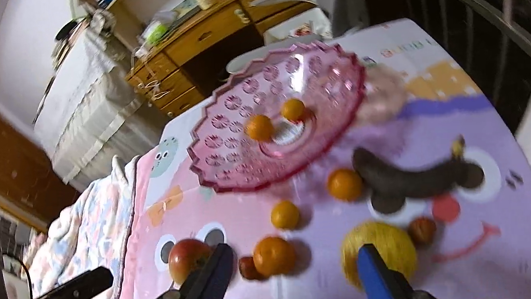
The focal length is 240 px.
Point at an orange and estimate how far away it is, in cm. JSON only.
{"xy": [345, 183], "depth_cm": 25.3}
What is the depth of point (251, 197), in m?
0.346
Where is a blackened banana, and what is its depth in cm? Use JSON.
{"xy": [410, 177], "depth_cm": 23.1}
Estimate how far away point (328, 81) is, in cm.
34.6
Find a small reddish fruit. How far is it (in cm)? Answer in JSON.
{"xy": [247, 266], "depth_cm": 26.5}
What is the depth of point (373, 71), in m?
0.358
